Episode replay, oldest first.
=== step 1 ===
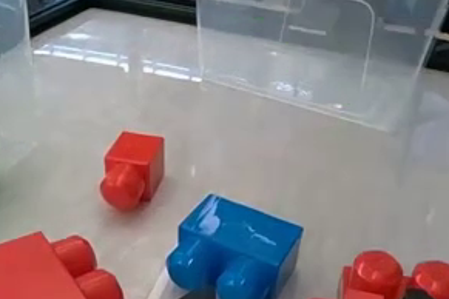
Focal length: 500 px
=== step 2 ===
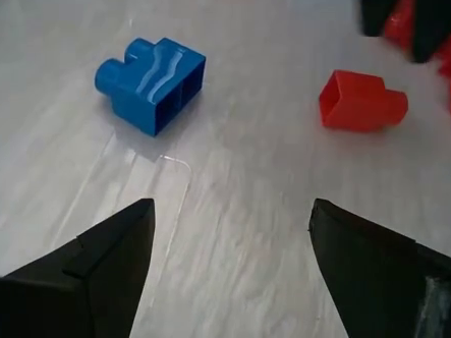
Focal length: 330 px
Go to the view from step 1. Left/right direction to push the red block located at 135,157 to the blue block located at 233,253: right.
